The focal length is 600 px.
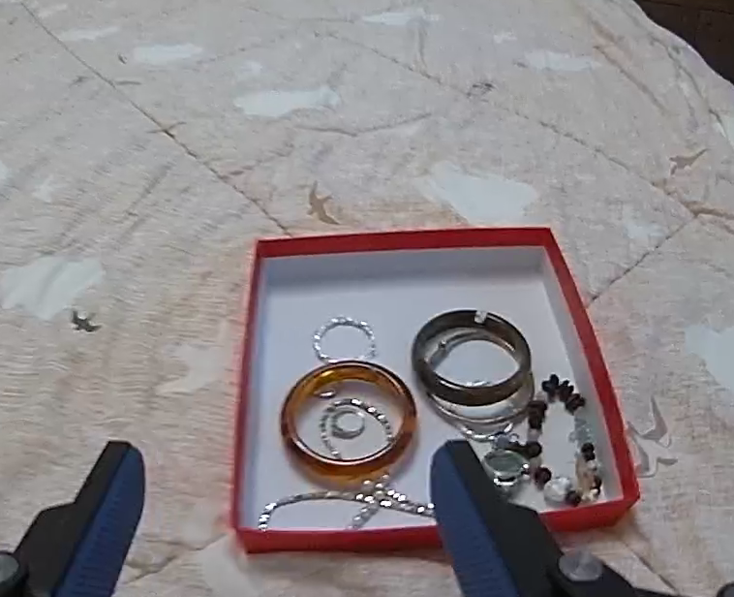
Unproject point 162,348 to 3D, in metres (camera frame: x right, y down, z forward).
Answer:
(-0.134, 0.033, 0.374)

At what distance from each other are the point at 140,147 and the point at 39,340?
0.266 metres

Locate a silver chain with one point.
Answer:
(373, 497)

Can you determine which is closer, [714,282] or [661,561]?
[661,561]

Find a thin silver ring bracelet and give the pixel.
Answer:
(345, 335)

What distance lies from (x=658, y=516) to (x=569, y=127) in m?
0.411

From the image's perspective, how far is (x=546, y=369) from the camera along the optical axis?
0.362 meters

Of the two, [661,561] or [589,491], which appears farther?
[589,491]

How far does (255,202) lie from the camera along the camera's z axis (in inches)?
19.23

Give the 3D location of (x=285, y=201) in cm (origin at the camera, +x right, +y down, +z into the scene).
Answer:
(-6.7, -8.0, 48.4)

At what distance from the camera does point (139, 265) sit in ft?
1.413

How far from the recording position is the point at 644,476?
0.296m

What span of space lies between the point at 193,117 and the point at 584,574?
634 mm

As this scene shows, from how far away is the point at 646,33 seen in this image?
73.0 centimetres

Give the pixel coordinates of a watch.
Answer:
(504, 466)

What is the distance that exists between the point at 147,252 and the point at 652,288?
38.2 cm

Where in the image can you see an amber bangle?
(306, 403)

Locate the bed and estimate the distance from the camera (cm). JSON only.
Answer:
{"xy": [198, 107], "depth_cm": 63.5}

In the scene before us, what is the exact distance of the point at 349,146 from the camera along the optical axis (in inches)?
21.83

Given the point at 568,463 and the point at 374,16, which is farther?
the point at 374,16

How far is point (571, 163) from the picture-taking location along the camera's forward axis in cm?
51.5

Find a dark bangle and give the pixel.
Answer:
[471,389]

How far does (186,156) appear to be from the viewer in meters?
0.554
